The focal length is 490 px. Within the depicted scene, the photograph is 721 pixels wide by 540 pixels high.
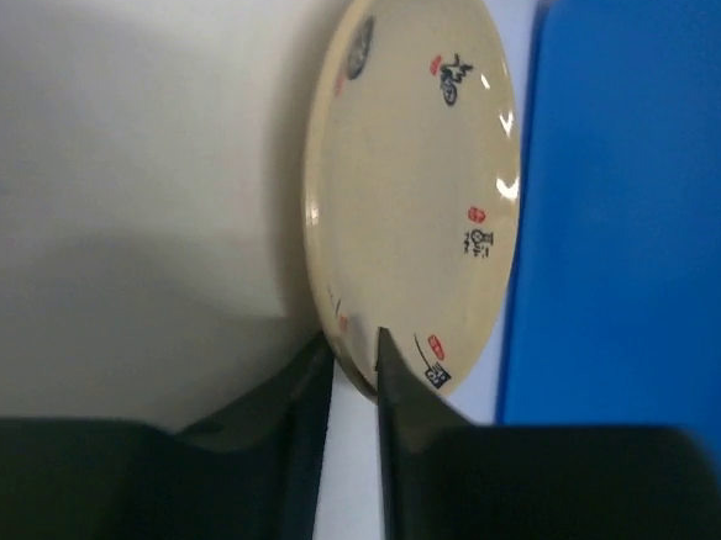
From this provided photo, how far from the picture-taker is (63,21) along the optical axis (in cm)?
8.1

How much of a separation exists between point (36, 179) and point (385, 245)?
0.11 metres

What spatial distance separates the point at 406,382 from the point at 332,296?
48 mm

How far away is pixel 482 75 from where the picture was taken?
20.3 centimetres

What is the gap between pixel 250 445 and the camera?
0.202ft

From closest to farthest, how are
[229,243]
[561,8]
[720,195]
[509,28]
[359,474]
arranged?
1. [229,243]
2. [359,474]
3. [720,195]
4. [509,28]
5. [561,8]

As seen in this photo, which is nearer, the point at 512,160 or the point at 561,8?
the point at 512,160

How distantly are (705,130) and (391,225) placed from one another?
0.526 ft

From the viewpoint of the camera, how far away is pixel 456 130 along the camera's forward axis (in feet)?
0.67

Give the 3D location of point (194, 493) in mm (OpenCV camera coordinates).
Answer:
(-15, 20, 43)

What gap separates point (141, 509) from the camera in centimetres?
3.4

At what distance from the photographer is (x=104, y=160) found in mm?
88

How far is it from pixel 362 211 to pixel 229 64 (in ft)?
0.20

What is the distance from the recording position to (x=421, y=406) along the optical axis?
0.281 ft

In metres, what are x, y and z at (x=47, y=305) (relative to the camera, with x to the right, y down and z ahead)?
(-0.054, 0.006, 0.083)

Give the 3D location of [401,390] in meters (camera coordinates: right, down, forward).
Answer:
(0.008, 0.023, 0.094)

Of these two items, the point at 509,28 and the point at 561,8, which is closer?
the point at 509,28

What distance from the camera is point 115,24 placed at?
0.09 metres

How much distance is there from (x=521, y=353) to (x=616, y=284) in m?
0.07

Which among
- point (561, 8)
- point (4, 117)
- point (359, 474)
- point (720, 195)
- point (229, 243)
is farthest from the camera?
point (561, 8)

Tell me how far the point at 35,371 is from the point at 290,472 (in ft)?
0.16

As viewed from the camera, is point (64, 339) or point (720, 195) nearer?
point (64, 339)

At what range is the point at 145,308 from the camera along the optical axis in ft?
0.32
